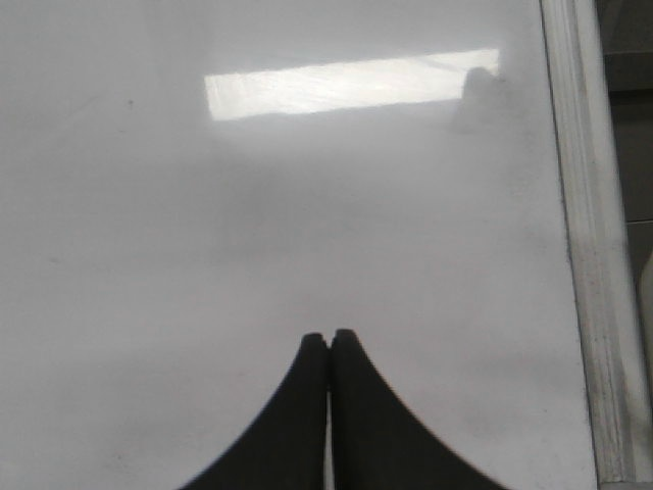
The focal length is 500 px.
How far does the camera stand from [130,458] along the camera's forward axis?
0.614 feet

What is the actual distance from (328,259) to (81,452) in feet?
0.38

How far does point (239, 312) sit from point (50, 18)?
0.14m

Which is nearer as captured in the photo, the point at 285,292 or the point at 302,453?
the point at 302,453

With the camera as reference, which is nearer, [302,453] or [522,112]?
[302,453]

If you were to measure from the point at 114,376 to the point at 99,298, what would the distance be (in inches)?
1.17

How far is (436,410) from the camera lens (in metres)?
0.18

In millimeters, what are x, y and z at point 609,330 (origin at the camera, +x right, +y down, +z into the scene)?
(101, 35, 183)

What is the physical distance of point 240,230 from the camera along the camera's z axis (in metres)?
0.19

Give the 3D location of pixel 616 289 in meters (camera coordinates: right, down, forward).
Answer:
(0.105, 0.020, 0.184)

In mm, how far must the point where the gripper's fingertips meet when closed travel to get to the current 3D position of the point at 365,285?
75

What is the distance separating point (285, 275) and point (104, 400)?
82mm

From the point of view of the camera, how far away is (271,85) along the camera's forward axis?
198mm

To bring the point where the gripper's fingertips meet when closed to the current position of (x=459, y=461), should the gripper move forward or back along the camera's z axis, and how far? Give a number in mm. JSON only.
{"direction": "back", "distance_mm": 50}

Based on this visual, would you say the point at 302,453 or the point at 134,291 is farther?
the point at 134,291

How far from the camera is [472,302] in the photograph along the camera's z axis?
0.619ft

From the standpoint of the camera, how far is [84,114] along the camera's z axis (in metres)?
0.20

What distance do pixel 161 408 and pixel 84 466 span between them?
36mm

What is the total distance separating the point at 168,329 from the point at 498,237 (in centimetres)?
13.0

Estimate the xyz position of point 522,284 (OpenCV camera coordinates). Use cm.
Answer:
(7.2, 1.9, 18.9)

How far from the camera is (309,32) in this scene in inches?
7.84

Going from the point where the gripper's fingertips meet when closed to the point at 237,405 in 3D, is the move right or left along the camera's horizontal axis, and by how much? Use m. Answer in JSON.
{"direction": "left", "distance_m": 0.036}

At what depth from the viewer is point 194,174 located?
194 millimetres

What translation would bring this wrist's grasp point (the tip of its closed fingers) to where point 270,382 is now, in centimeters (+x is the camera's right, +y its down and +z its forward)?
(-2.3, 2.4, 7.1)

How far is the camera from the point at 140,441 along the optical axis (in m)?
0.19
